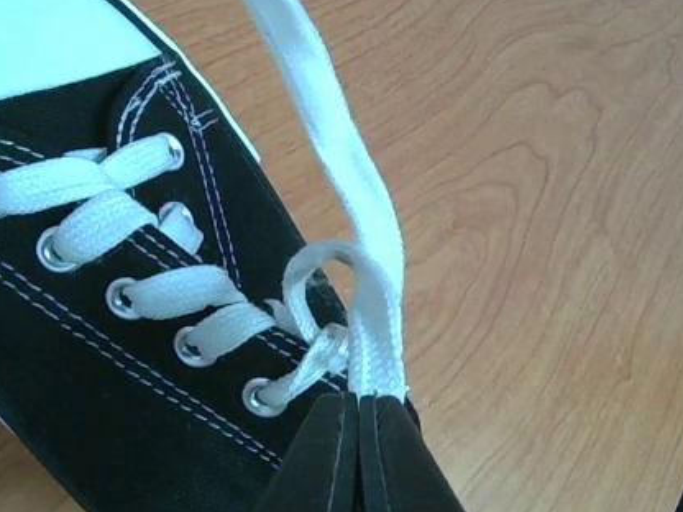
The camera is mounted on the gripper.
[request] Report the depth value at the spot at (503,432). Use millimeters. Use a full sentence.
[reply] The camera's distance to the spot at (503,432) comes out to 221mm.
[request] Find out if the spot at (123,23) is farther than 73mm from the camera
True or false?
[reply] True.
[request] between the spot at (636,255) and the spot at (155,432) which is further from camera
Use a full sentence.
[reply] Of the spot at (636,255) and the spot at (155,432), the more distant from the viewpoint is the spot at (636,255).
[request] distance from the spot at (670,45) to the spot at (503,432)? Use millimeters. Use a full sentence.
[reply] The actual distance between the spot at (670,45) and the spot at (503,432) is close to 277mm.
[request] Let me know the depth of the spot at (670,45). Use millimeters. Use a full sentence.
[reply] Relative to the camera, the spot at (670,45) sits at a depth of 369mm.
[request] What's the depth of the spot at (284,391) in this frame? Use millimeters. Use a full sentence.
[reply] From the lens, the spot at (284,391) is about 127mm away.
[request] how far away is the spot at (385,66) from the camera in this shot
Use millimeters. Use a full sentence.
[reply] The range from the camera to the spot at (385,66) is 244mm.
